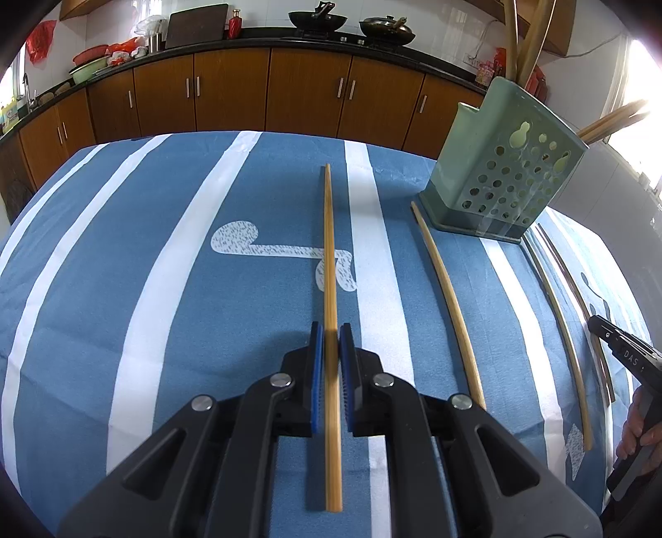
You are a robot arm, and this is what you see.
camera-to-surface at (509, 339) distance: 6 inches.
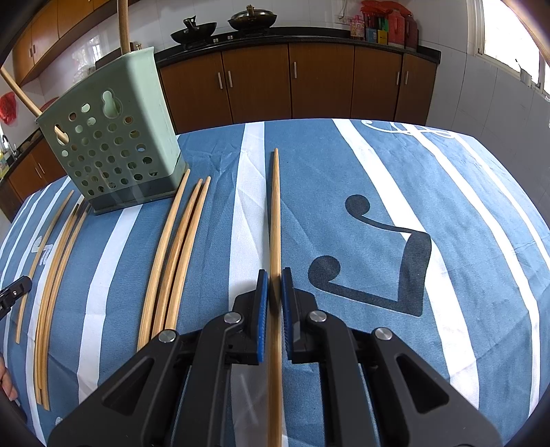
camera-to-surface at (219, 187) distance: 8 inches.
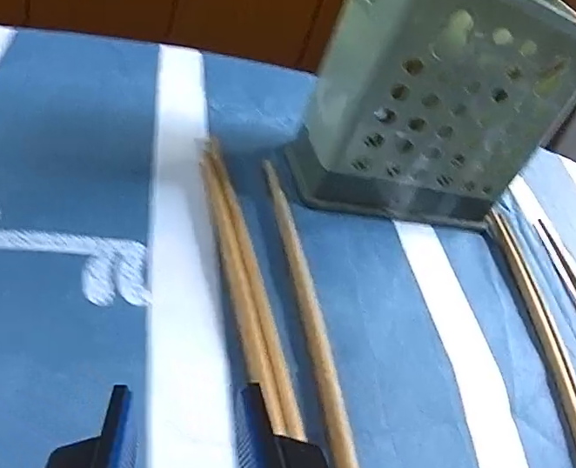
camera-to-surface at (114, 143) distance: 10 inches.
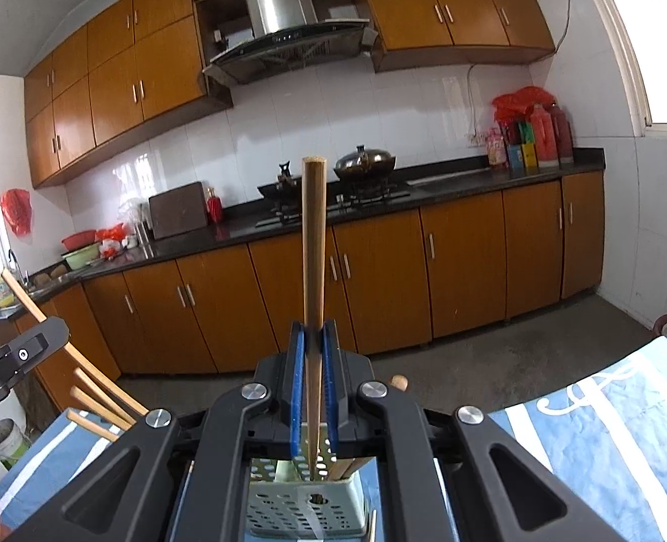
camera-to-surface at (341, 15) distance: 56 inches.
